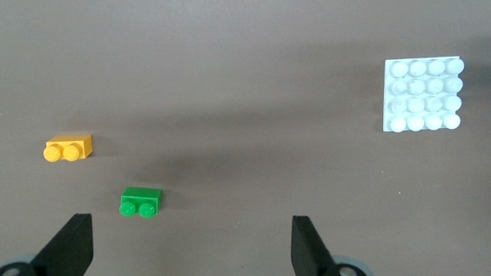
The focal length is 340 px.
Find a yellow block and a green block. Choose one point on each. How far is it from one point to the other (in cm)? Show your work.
Yellow block: pixel (74, 147), depth ~ 54.7 cm
Green block: pixel (137, 199), depth ~ 57.0 cm
Difference across the image ~ 13.5 cm
Depth difference = 57.0 - 54.7 = 2.3 cm
Distance = sqrt(difference across the image**2 + depth difference**2) = sqrt(13.5**2 + 2.3**2) = 13.7 cm
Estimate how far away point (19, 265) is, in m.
0.122
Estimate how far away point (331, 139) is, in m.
0.600
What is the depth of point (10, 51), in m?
0.565
